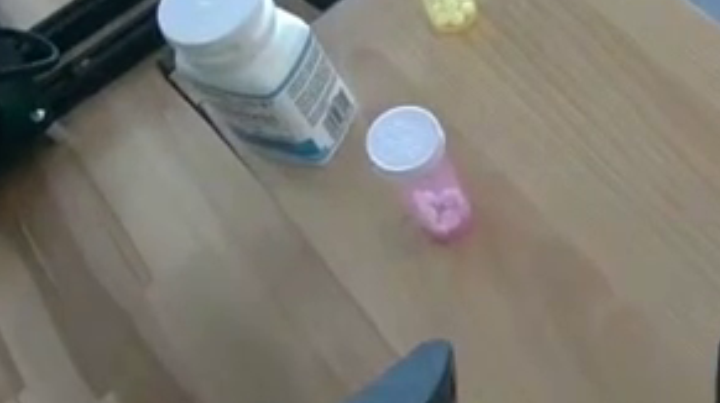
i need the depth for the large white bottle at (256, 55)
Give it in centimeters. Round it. 31cm.
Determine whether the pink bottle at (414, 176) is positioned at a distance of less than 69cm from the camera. Yes.
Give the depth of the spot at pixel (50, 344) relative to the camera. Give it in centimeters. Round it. 55cm.
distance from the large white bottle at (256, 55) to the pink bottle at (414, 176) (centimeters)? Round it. 8cm.
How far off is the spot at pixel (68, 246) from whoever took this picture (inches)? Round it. 23in.
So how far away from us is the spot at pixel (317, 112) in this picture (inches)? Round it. 13in.
